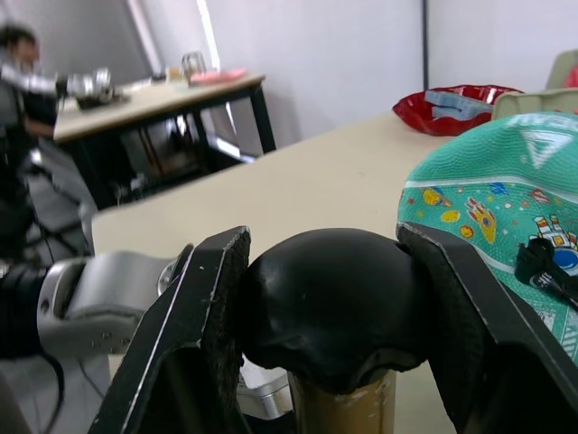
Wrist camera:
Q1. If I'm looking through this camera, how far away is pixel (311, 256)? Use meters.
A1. About 0.077 m.

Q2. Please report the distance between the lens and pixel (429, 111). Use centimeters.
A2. The depth is 71.2 cm.

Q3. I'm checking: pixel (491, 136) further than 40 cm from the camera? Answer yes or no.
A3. no

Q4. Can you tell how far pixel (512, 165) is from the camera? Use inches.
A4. Somewhere near 8.6 in.

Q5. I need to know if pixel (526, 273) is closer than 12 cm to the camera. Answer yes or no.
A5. no

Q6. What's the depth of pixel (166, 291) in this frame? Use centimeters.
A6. The camera is 6.7 cm from pixel (166, 291).

